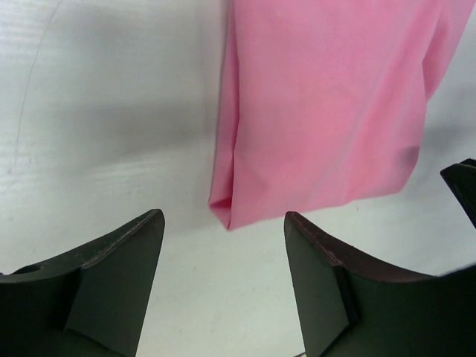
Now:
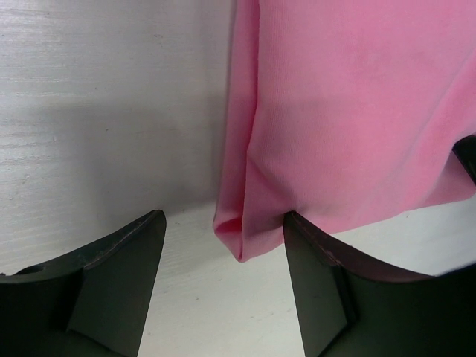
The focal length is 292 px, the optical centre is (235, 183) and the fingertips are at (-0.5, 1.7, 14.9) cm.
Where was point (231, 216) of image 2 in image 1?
[222, 197]
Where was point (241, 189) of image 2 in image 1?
[230, 176]
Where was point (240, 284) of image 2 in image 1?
[229, 252]
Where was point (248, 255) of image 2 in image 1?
[235, 226]
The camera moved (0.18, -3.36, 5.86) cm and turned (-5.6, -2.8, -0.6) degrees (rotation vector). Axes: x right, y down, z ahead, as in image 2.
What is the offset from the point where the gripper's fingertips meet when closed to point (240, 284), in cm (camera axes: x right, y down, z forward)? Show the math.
Same point in image 1: (229, 252)
Lens distortion: small
Corrected for the turn = (229, 252) rotated by (5.6, 2.8, 0.6) degrees = (243, 222)
Shift in y = 222 - 284 = -62 px
Pixels from centre = 222 - 183 = 39 px
Depth = (focal length × move down - pixels from centre × move ahead) / shift = (292 × (-3.36) - 39 × 5.86) / (-62) = (-981.12 - 228.54) / (-62) = -1209.66 / (-62) = 19.5 cm
Right of the camera = (x - centre x) × depth / focal length = (240 - 235) × 19.5 / 292 = 0.3 cm
Down from the camera = (y - centre y) × depth / focal length = (284 - 183) × 19.5 / 292 = 6.7 cm
Offset = (right, down, depth) - fingertips = (0.3, 6.7, 19.5) - (-0.5, 1.7, 14.9) = (0.8, 5.0, 4.6) cm
Between the fingers? no
